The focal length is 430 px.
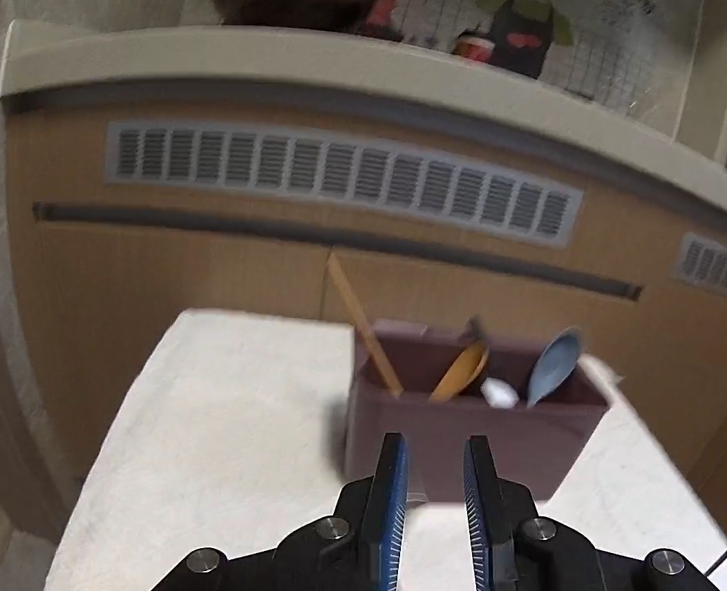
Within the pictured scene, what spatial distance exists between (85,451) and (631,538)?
0.842 metres

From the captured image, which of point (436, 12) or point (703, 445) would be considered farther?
point (436, 12)

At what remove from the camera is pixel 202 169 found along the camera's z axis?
45.6 cm

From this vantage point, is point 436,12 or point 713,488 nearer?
point 713,488

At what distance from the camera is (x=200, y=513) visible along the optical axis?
0.253m

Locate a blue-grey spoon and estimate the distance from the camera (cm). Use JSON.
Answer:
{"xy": [553, 364], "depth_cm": 31.8}

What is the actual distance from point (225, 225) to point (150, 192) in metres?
0.108

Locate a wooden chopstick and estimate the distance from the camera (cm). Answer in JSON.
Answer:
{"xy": [363, 326], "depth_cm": 29.4}

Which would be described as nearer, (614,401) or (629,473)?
(629,473)

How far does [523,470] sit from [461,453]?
5.7cm

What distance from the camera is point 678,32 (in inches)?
31.50

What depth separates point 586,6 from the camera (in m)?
0.808

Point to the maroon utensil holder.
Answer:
(473, 426)

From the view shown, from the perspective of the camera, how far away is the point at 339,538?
0.227ft

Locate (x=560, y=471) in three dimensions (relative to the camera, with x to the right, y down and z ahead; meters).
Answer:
(0.151, 0.137, 0.285)

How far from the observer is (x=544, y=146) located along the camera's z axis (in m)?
0.448

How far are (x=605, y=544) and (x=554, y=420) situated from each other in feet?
0.418

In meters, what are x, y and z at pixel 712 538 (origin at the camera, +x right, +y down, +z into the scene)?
(0.320, 0.226, 0.247)

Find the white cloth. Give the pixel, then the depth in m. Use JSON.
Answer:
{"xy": [211, 461], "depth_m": 0.300}

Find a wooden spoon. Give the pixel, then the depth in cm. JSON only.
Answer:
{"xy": [463, 374], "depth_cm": 30.4}

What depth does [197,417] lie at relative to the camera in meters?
0.339

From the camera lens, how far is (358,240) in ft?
1.638
